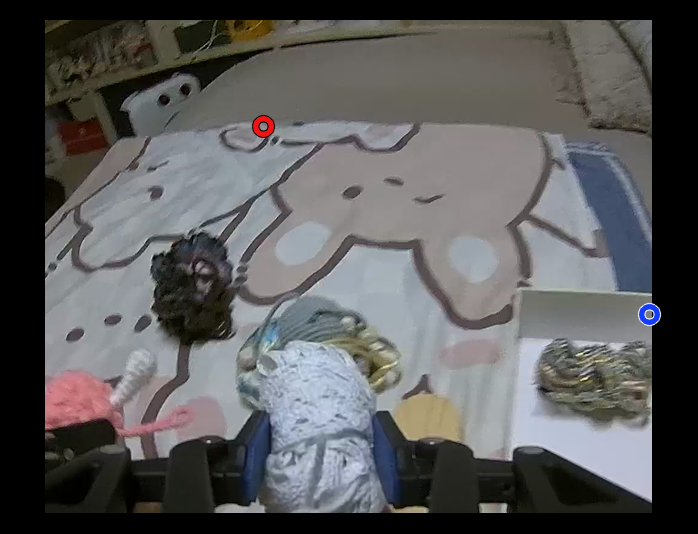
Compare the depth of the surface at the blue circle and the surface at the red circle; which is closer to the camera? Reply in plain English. The surface at the blue circle, by the look of it.
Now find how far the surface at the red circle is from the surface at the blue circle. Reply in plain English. That's roughly 58.6 cm.
